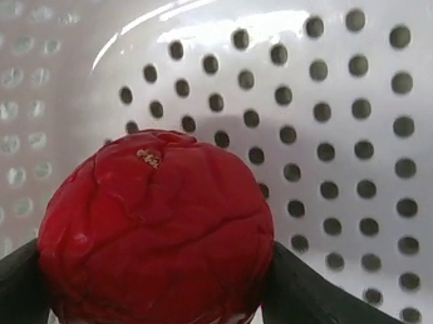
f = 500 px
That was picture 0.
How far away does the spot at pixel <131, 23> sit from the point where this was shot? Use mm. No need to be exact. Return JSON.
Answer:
{"estimate_mm": 157}
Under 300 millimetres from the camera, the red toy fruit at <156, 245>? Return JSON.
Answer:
{"estimate": true}
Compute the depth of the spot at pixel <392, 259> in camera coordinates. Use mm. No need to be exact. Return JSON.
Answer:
{"estimate_mm": 151}
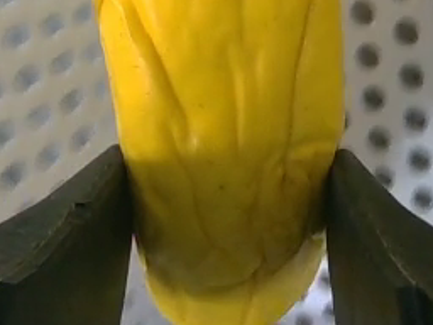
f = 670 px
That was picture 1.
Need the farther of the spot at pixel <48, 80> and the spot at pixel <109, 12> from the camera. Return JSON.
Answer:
{"estimate": "spot at pixel <48, 80>"}
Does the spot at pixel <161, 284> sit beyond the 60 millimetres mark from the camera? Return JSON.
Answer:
{"estimate": true}
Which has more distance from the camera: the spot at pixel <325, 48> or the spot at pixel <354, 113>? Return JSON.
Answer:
{"estimate": "spot at pixel <354, 113>"}
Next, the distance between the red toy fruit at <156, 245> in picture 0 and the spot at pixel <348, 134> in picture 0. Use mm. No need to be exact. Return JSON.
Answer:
{"estimate_mm": 67}
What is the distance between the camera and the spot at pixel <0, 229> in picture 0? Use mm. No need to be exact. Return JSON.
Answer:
{"estimate_mm": 155}
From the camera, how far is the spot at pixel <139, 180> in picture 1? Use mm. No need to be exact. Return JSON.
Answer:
{"estimate_mm": 132}
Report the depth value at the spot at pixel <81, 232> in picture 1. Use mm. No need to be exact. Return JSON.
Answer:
{"estimate_mm": 103}
